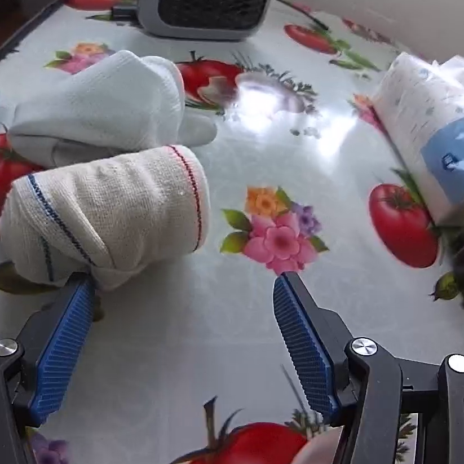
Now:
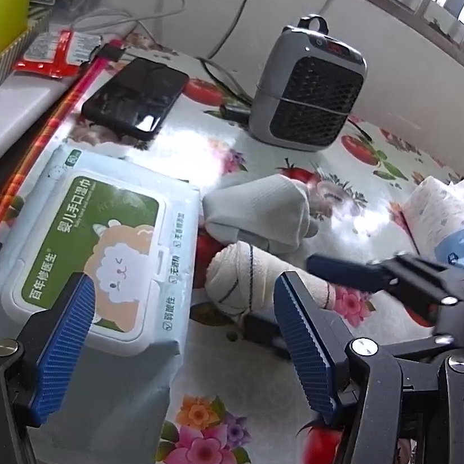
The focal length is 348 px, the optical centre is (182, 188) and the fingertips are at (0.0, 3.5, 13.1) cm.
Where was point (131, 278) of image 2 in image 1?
out of view
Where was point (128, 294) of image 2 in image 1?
out of view
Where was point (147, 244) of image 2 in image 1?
out of view
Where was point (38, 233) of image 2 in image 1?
out of view
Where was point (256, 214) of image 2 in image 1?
[75, 111]
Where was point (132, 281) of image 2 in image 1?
out of view
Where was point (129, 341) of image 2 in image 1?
out of view
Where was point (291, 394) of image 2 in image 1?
[151, 407]
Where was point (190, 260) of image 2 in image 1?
out of view
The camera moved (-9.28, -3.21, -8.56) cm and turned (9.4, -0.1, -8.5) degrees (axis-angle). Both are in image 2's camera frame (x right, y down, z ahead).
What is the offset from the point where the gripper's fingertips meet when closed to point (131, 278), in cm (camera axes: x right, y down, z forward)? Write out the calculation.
Match in image 1: out of view, so can't triangulate
Depth ~ 14.6 cm
Right of the camera = (x - centre x) * depth / focal length = (131 - 182) * 14.6 / 348 = -2.1 cm
Down from the camera = (y - centre y) * depth / focal length = (278 - 188) * 14.6 / 348 = 3.8 cm
From the fingertips = (right, down, depth) - fingertips = (-2.1, 3.8, 14.6) - (0.0, 3.5, 13.1) = (-2.1, 0.3, 1.5) cm
Between the fingers? maybe
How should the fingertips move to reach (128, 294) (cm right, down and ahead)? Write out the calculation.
Match in image 1: out of view, so can't triangulate
Depth ~ 13.9 cm
Right of the camera ~ -2.3 cm
Down from the camera ~ 4.4 cm
From the fingertips = (right, down, depth) - fingertips = (-2.3, 4.4, 13.9) - (0.0, 3.5, 13.1) = (-2.3, 0.9, 0.8) cm
Between the fingers? maybe
